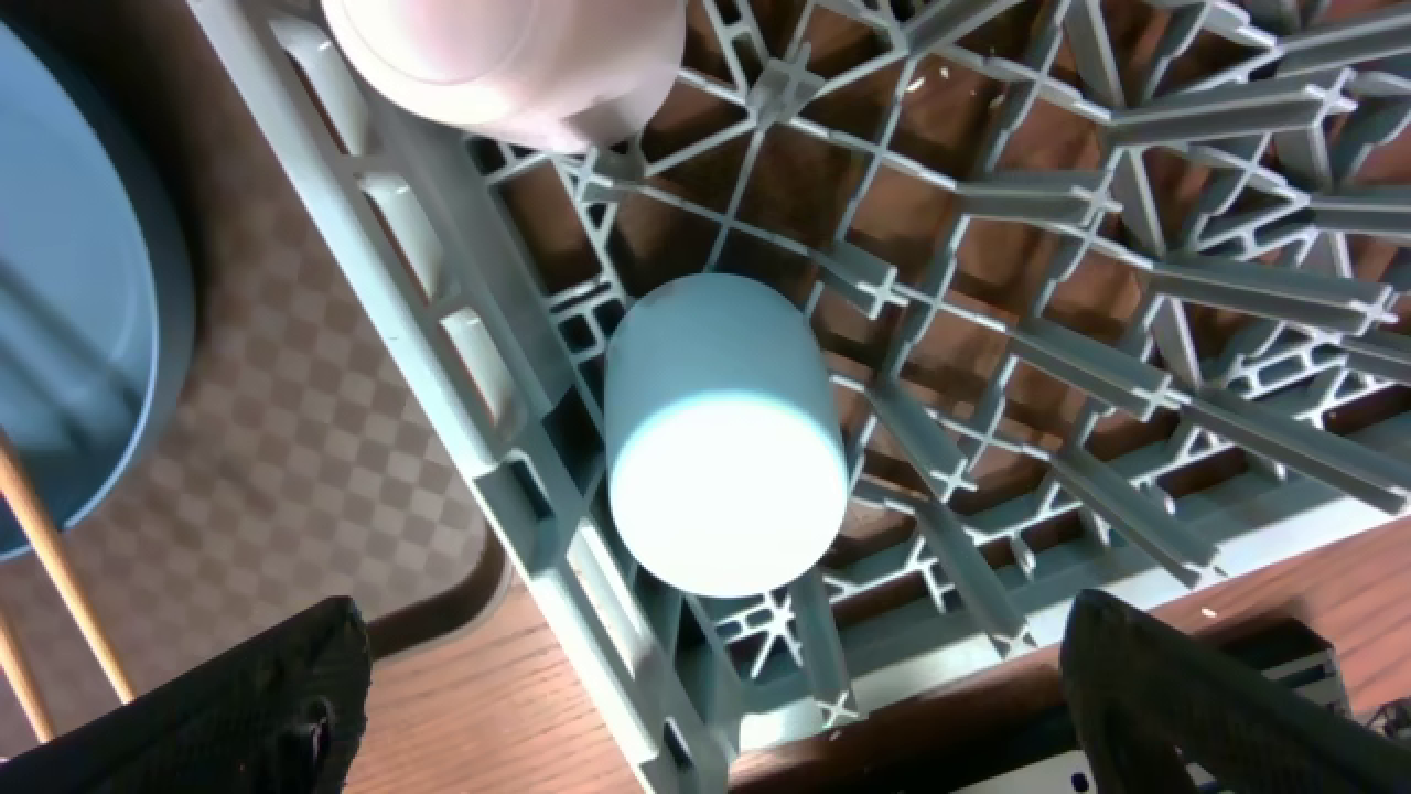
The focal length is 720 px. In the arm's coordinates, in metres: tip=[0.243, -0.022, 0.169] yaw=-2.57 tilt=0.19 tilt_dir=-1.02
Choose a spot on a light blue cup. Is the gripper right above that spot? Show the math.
Light blue cup: at (724, 431)
Spot straight below the gripper: (699, 467)
Error right in the picture ≈ 0.006 m
Error up in the picture ≈ 0.009 m
Picture right, in the arm's axes = (cos(yaw), sin(yaw)) = (cos(-2.57), sin(-2.57)) = (-0.841, -0.541)
Picture up, in the arm's axes = (-sin(yaw), cos(yaw)) = (0.541, -0.841)
Move = error right × picture right + error up × picture up = 0.006 × (-0.841, -0.541) + 0.009 × (0.541, -0.841) = (0.000, -0.011) m
New position = tip + move = (0.243, -0.022) + (0.000, -0.011) = (0.243, -0.033) m
Distance to move = √(0.000² + (-0.011)²) = 0.011 m
Lined up (within 0.02 m)? 0.011 < 0.02, so yes
